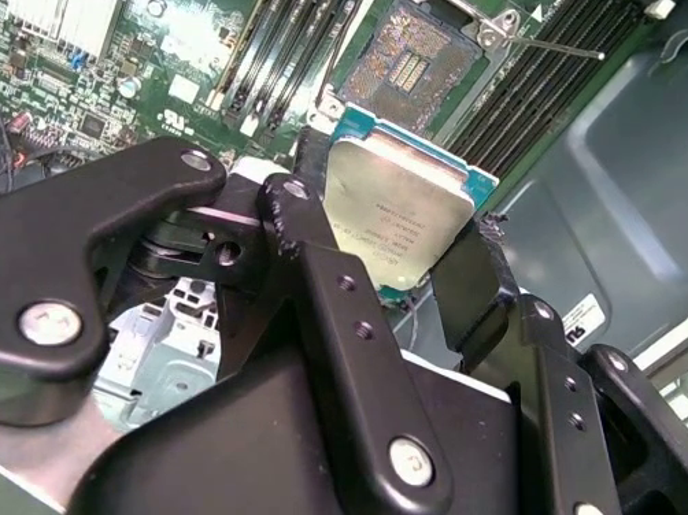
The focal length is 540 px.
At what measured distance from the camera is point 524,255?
0.280m

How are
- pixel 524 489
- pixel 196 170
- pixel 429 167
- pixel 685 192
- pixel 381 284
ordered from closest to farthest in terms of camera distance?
1. pixel 524 489
2. pixel 196 170
3. pixel 429 167
4. pixel 381 284
5. pixel 685 192

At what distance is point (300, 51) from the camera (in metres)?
0.264

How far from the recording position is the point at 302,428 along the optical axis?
6.8 cm

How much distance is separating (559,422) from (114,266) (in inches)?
2.92

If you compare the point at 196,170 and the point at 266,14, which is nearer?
the point at 196,170

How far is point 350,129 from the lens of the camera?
5.25 inches

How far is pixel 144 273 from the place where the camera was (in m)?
0.099

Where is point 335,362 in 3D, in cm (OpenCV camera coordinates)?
(-0.1, 1.3, 7.0)

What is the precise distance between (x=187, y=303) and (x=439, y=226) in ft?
0.844

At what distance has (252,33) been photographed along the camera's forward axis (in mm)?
259

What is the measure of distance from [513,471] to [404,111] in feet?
0.754

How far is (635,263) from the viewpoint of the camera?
21.2cm

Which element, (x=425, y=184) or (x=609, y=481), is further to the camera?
(x=425, y=184)

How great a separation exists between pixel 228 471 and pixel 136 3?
0.850ft

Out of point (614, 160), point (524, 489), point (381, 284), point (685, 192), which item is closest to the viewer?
point (524, 489)

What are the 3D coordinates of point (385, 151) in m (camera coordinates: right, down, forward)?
(0.011, -0.027, 0.135)

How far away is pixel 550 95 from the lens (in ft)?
0.897

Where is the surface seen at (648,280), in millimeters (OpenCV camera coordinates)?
(116, 9, 203)

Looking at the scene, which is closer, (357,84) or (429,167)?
(429,167)

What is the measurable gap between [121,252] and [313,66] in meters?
0.207

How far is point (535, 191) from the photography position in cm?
29.4

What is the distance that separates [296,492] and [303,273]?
0.033 metres
